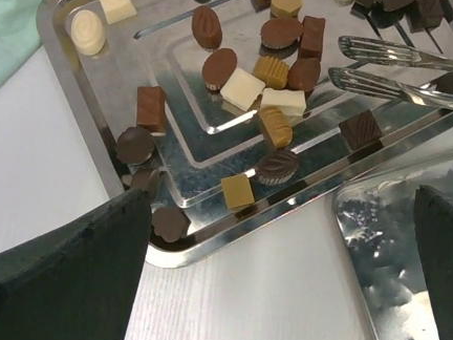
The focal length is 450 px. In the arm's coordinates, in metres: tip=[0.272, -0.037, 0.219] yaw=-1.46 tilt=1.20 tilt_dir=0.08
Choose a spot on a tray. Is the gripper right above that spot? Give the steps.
Tray: at (210, 147)
Where the gripper would land: (262, 248)
Gap right in the image ≈ -0.043 m
Gap up in the image ≈ 0.078 m
Image right, in the arm's axes = (cos(yaw), sin(yaw)) = (cos(-1.46), sin(-1.46)) = (0.111, -0.994)
Image up, in the arm's axes = (-sin(yaw), cos(yaw)) = (0.994, 0.111)
Move = gap right * image right + gap up * image up = -0.043 * (0.111, -0.994) + 0.078 * (0.994, 0.111) = (0.073, 0.051) m
Goal = tip + move = (0.272, -0.037) + (0.073, 0.051) = (0.345, 0.014) m
Distance to move = sqrt(0.073^2 + 0.051^2) = 0.089 m
Lined up (within 0.02 m)? 0.089 >= 0.02, so no
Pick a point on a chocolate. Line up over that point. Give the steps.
Chocolate: at (219, 66)
Where the gripper would land: (262, 248)
Gap right in the image ≈ -0.037 m
Gap up in the image ≈ 0.142 m
Image right, in the arm's axes = (cos(yaw), sin(yaw)) = (cos(-1.46), sin(-1.46)) = (0.111, -0.994)
Image up, in the arm's axes = (-sin(yaw), cos(yaw)) = (0.994, 0.111)
Move = gap right * image right + gap up * image up = -0.037 * (0.111, -0.994) + 0.142 * (0.994, 0.111) = (0.137, 0.053) m
Goal = tip + move = (0.272, -0.037) + (0.137, 0.053) = (0.409, 0.016) m
Distance to move = sqrt(0.137^2 + 0.053^2) = 0.147 m
Lined up before moving (within 0.02 m)? 0.147 >= 0.02, so no
